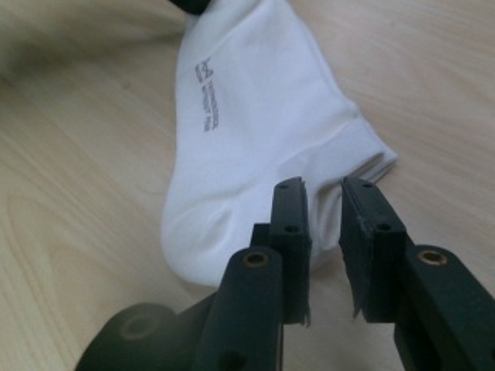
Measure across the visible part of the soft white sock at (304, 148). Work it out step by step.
Real span ≈ 10.0 cm
Edge pixels: (177, 136), (394, 157)
Span in the image = √((394 − 177)² + (157 − 136)²) = 218 px
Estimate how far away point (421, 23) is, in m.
0.20
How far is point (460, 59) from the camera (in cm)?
17.8
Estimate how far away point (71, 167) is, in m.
0.17
